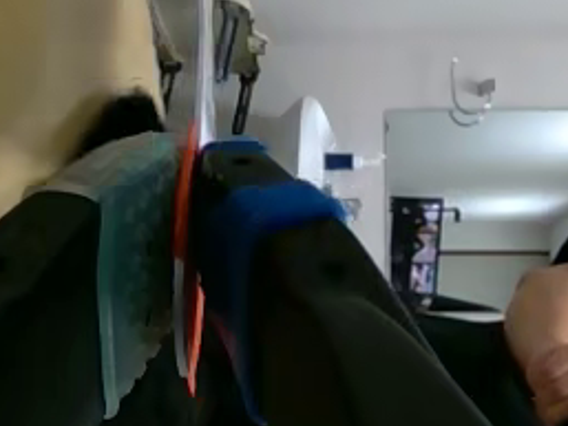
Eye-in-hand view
[request] What is the true 3D distance from the spot at pixel column 407, row 391 to the spot at pixel column 279, row 38? Give it in m. Digits only.
[reply] 2.53
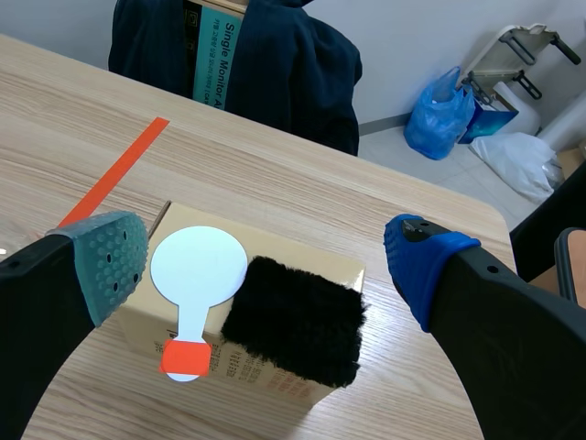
[request] What is the true 3D distance from the black fur block at column 297, row 322 to the white disc at column 198, row 266? Give it in m. Digits only.
[reply] 0.09
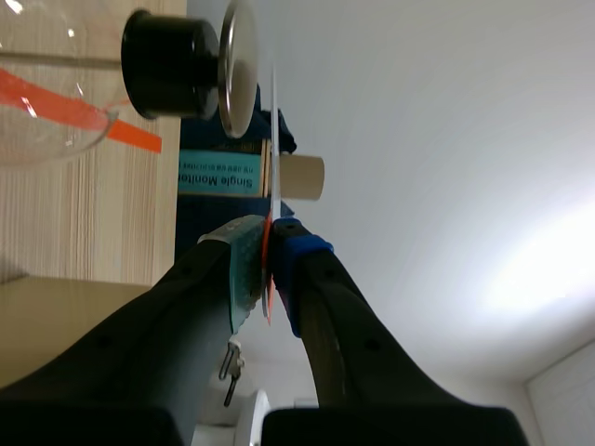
[request] What is the true 3D distance from the spot at pixel column 324, row 204 to the metal cap at column 238, row 68? Give it in m. Digits only.
[reply] 1.17
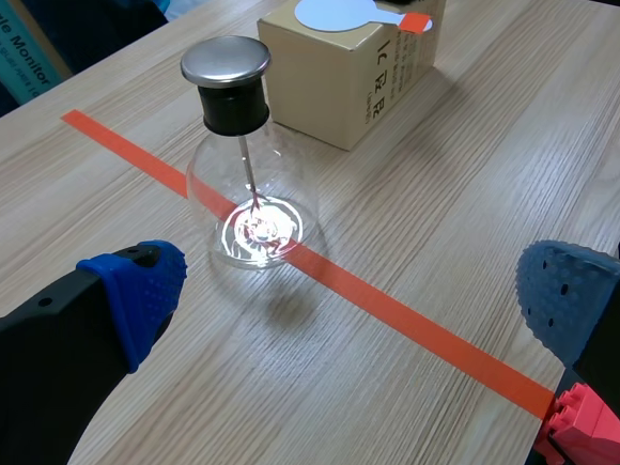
[request] What is the true 3D distance from the thin rod at column 249, row 174 to the spot at pixel column 215, row 105? Give it in m. Digits only.
[reply] 0.05
